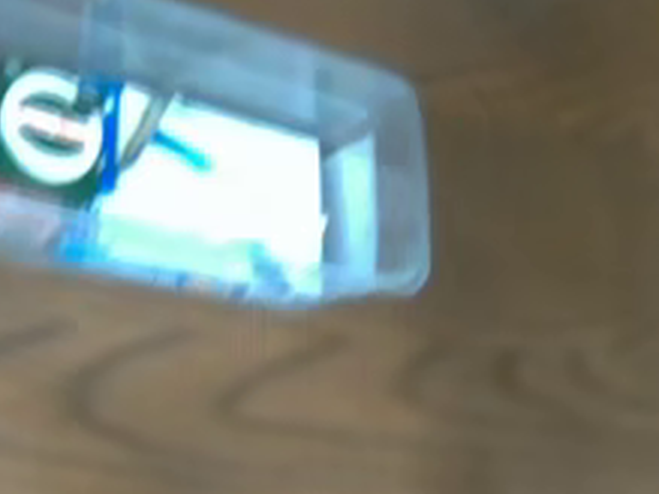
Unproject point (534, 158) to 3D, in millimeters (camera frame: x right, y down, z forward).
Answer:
(149, -67, 811)

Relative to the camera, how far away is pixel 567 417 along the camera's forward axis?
0.75 m

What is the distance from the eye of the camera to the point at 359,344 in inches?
25.52

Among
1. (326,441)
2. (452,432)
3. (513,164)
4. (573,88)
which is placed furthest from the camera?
(573,88)

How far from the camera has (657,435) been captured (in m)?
0.80

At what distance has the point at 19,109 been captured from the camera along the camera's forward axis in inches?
18.47

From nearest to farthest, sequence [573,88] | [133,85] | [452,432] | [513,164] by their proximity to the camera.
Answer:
[133,85]
[452,432]
[513,164]
[573,88]

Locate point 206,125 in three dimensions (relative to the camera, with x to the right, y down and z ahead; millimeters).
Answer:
(-75, -73, 588)

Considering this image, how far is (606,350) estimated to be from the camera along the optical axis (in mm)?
794

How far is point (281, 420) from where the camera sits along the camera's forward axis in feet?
1.95

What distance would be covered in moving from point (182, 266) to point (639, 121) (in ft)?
1.66

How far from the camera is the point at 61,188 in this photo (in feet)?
1.56

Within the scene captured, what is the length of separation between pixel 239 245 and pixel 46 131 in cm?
13.2

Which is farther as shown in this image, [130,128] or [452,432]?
[452,432]

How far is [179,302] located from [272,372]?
0.240 ft

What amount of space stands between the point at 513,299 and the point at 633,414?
0.435ft

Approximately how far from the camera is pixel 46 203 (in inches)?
18.36

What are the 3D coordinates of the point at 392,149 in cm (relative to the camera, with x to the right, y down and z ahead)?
(3.3, -5.8, 60.9)

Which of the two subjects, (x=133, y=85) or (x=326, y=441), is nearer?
(x=133, y=85)

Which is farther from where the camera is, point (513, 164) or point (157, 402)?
point (513, 164)

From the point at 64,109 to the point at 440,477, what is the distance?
1.126 ft

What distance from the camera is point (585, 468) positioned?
743 millimetres

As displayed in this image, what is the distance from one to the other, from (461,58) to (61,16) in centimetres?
37.4
